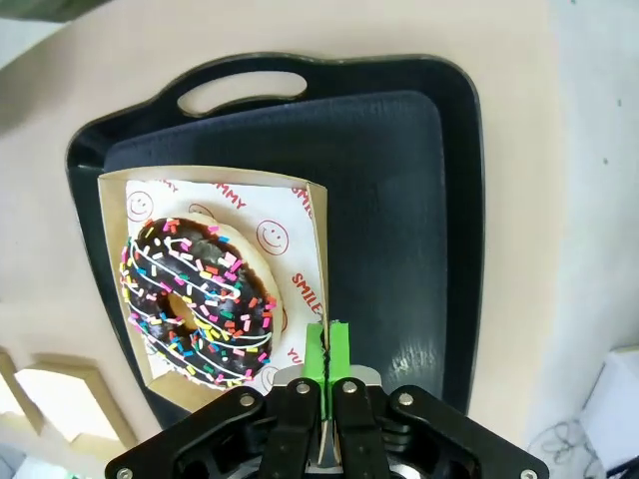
[request] I want to know how far the surface at column 539, row 103 is from the surface at column 459, row 179.
[reply] 87 millimeters
[request] The surface at column 244, row 41 to the surface at column 305, row 293, how far?
[reply] 171 millimeters
[request] does the surface at column 160, row 339 exceed 280 millimeters in distance from the camera
[reply] no
[request] Farther one, the surface at column 305, row 293 or the surface at column 244, row 41?
[reply] the surface at column 244, row 41
[request] Is the surface at column 459, row 179 nearer than 93 millimeters to the camera or not?
[reply] no
